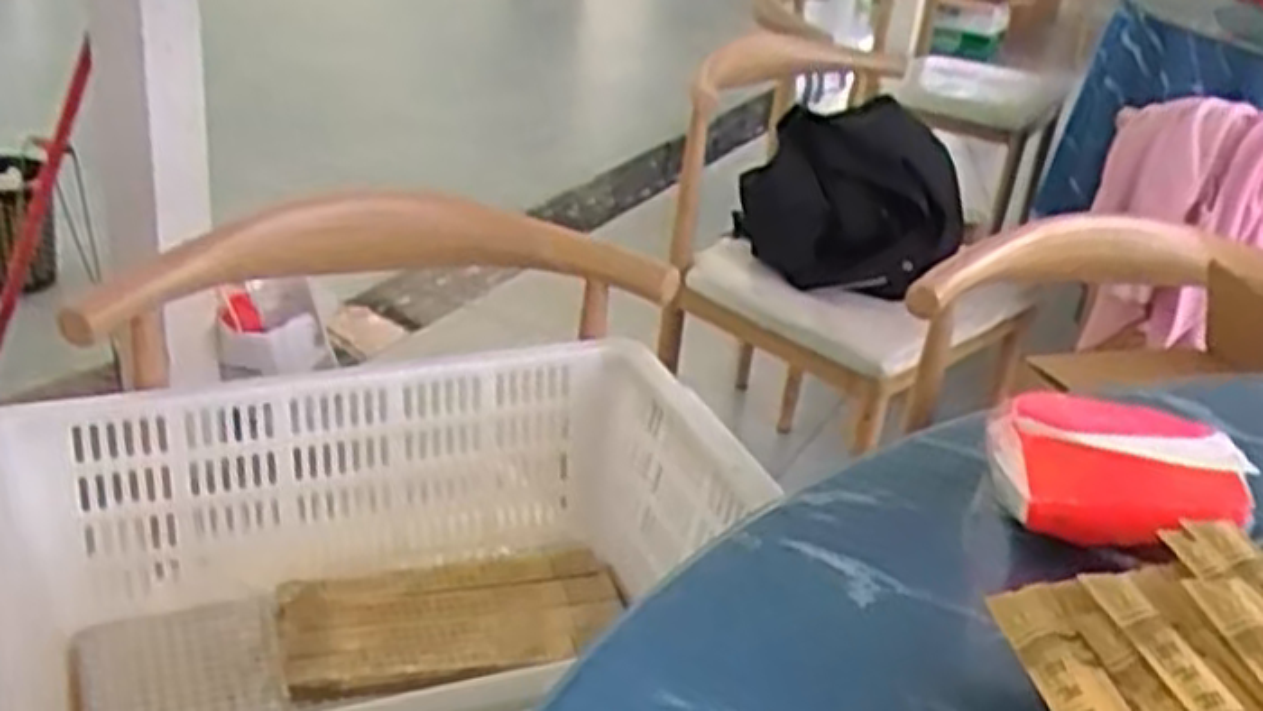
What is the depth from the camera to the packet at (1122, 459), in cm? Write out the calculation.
Opposite edges: (986, 453), (1253, 496)
Actual span parallel to the image plane ≈ 14.0 cm
Span in pixels = √((1253 - 986)² + (496 - 453)²) = 270 px
Focal length ≈ 1250 px
Distance from the camera = focal length × actual span / span in pixels = 1250 × 14.0 / 270 = 64.8 cm
